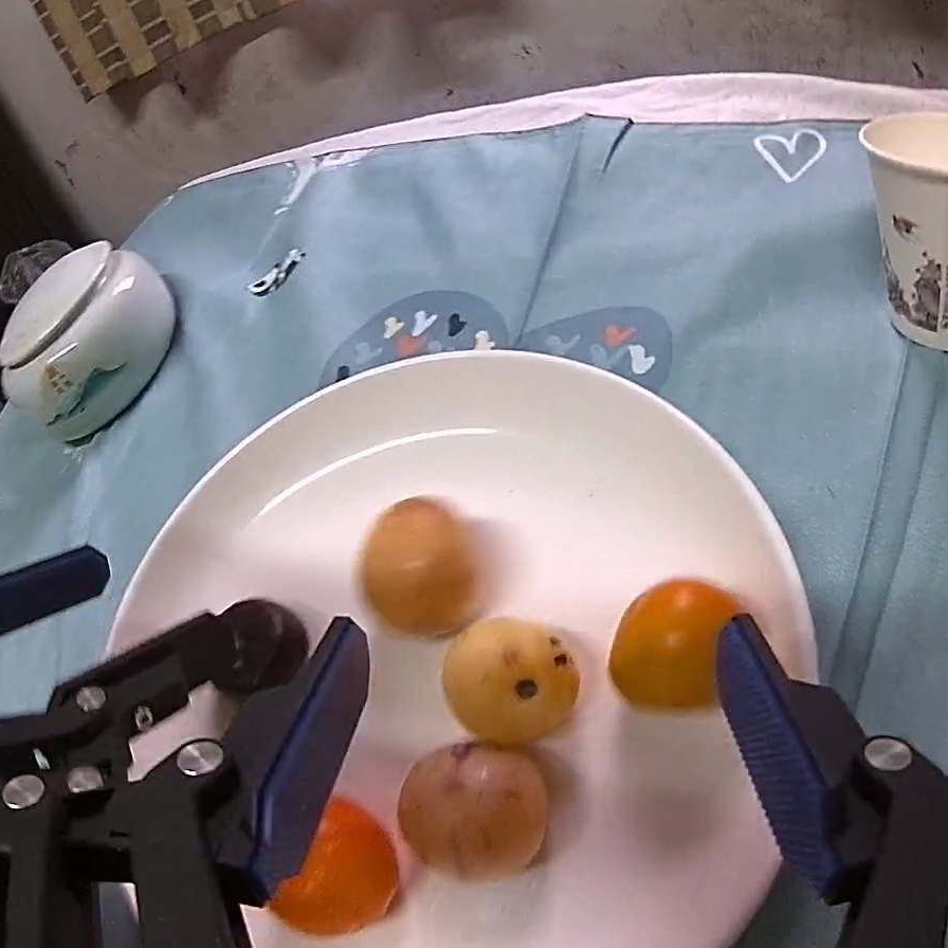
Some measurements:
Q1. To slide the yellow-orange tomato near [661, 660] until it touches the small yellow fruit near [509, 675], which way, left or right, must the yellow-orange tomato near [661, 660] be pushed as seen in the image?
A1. left

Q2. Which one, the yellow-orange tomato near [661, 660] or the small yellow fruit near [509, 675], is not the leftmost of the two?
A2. the yellow-orange tomato

